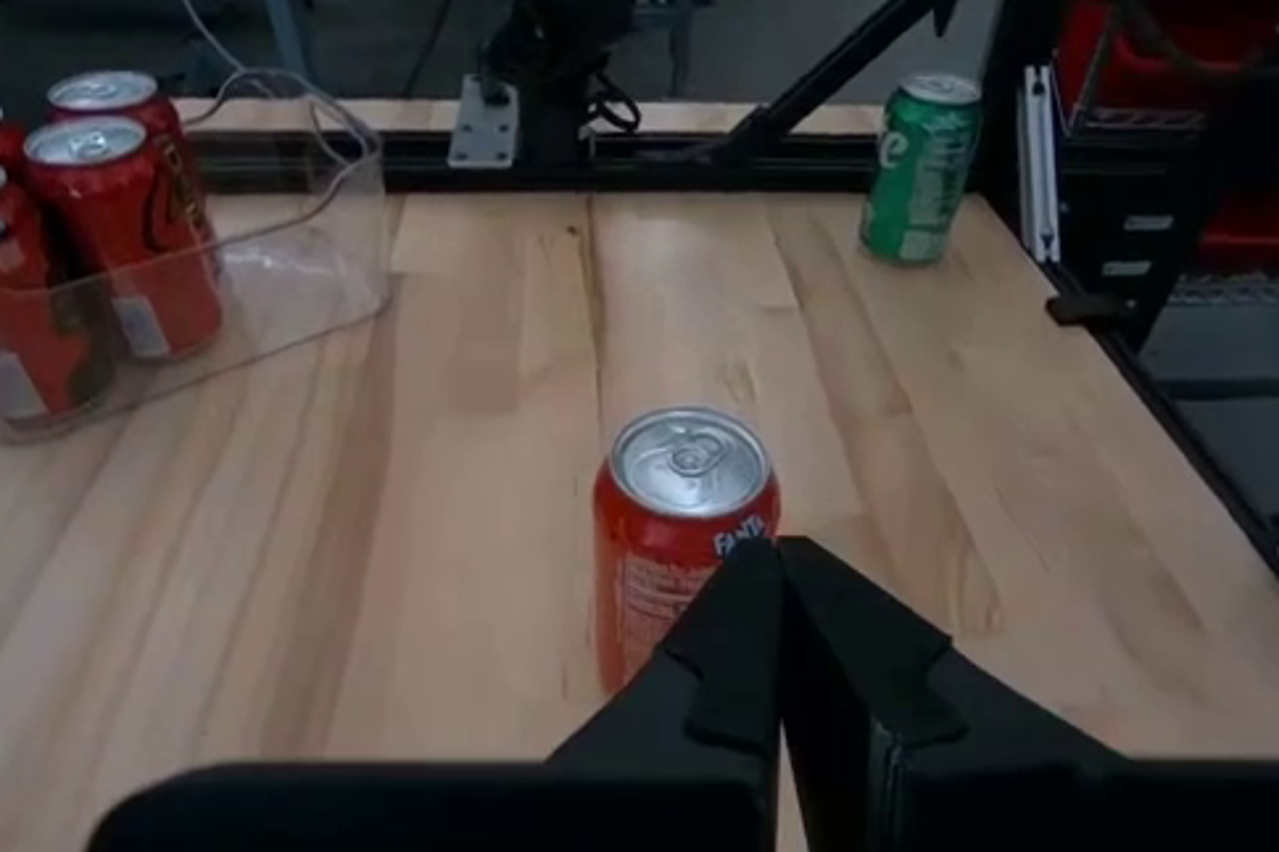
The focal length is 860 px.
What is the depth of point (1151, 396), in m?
0.533
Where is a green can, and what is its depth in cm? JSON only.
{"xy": [929, 141], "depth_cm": 57.1}
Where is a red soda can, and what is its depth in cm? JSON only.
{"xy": [96, 162], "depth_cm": 42.4}
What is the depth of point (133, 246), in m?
0.445
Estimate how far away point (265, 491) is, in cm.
43.2
